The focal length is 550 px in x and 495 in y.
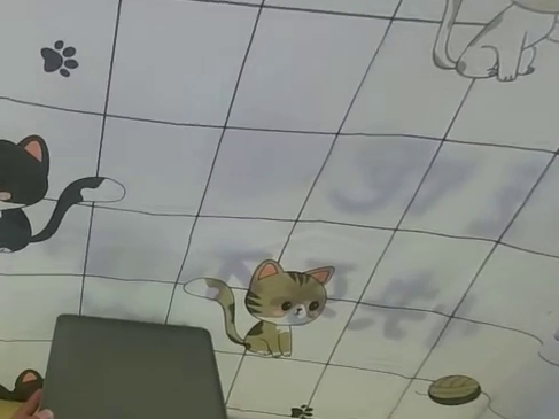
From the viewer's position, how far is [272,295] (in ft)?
2.42

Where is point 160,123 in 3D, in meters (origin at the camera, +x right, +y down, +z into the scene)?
(-0.114, -0.095, 0.548)

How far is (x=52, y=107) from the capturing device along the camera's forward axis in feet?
1.69

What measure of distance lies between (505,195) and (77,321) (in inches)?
20.06

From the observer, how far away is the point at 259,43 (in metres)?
0.53

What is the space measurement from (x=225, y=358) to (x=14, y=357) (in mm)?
300

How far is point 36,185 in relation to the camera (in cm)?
55.7

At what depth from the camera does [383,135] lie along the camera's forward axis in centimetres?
64.6

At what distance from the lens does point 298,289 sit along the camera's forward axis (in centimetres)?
74.0

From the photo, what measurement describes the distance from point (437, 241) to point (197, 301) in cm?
29.6

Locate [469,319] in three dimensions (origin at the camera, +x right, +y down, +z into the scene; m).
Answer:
(0.236, 0.162, 0.802)

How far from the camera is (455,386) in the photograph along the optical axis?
0.84m

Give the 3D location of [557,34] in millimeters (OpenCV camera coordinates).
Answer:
(240, -172, 647)

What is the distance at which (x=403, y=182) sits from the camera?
692 millimetres

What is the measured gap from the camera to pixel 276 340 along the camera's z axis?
770 millimetres
